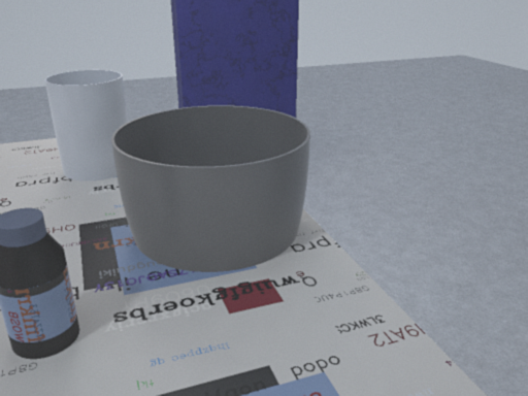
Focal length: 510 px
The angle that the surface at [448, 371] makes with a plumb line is 90°.
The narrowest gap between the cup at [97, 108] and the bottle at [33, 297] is 10.6 inches.
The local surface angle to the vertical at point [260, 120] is 0°.
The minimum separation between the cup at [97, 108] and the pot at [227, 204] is 3.9 inches.
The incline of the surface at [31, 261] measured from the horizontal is 62°.
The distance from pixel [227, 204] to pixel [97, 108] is 10.7 inches.
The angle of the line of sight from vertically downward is 65°.
